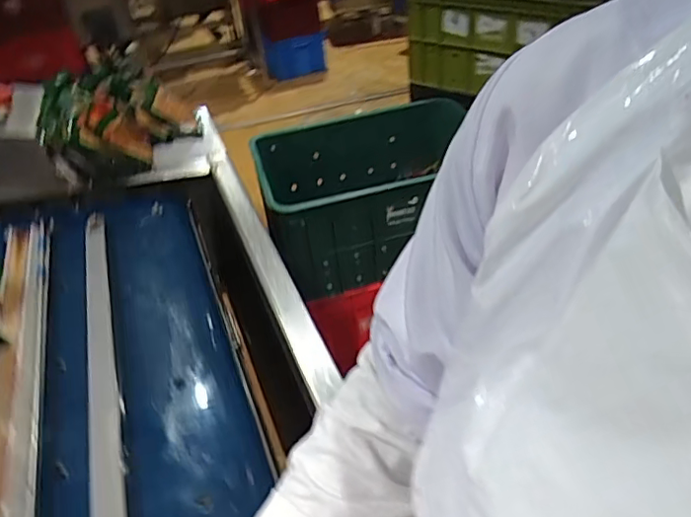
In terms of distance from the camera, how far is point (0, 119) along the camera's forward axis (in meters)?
0.964

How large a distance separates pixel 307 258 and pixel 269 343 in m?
0.193

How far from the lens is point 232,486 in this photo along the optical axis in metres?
0.571

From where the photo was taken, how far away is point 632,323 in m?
0.160

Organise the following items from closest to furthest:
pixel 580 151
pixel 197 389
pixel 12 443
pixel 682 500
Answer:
pixel 682 500
pixel 580 151
pixel 12 443
pixel 197 389

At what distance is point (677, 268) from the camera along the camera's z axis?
6.06 inches

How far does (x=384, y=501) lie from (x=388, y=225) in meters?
0.840

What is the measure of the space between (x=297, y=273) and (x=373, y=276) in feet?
0.585

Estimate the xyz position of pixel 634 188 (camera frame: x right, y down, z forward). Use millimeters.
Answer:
(88, -21, 173)

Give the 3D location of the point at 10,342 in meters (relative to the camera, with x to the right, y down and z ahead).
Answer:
(-0.411, 0.103, 0.692)

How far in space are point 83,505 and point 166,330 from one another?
0.803ft

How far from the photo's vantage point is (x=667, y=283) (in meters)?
0.155

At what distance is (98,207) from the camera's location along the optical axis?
97.8 centimetres

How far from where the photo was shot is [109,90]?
113.2 centimetres

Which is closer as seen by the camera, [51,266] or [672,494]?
[672,494]

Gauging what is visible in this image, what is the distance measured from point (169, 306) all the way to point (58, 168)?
0.373m

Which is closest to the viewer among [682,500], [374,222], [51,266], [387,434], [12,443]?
[682,500]

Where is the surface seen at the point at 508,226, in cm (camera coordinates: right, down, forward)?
(6.1, -1.2, 21.2)

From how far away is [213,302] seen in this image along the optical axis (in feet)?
2.750

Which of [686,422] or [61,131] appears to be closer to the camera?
[686,422]

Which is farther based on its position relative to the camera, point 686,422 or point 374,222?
point 374,222

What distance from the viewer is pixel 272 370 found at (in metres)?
1.163

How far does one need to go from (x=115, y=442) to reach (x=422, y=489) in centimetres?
41.2
